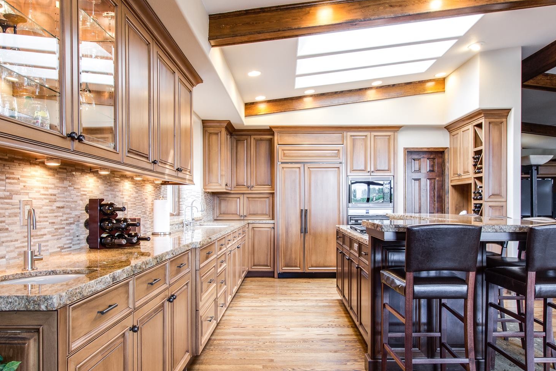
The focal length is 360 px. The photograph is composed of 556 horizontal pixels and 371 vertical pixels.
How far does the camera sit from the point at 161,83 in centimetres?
272

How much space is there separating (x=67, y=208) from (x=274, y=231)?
392 cm

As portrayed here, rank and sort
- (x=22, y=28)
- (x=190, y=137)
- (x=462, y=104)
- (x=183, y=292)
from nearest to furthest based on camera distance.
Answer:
1. (x=22, y=28)
2. (x=183, y=292)
3. (x=190, y=137)
4. (x=462, y=104)

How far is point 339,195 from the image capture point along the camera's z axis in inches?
225

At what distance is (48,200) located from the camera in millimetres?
1971

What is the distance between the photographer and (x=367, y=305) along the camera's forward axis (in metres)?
2.75

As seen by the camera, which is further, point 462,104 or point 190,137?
point 462,104

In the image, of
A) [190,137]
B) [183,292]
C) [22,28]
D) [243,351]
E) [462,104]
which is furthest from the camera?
[462,104]

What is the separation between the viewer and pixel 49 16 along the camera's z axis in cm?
152

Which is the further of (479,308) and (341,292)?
(341,292)

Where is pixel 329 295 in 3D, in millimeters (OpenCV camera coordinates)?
(681, 1461, 4616)

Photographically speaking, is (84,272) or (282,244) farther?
(282,244)

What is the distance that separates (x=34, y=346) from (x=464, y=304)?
2025 mm

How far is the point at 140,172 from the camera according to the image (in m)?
2.35

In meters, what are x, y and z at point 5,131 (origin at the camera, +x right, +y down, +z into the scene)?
(-0.90, -0.17, 1.22)

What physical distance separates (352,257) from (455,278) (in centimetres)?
130

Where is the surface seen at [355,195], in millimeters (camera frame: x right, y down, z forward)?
(1255, 171, 5706)

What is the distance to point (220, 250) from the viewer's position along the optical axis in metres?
3.48

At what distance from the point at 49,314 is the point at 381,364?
207 cm

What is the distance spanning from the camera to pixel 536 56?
467cm

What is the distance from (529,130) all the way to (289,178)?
19.3 ft

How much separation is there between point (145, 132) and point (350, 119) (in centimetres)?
395

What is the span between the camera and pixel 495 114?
179 inches
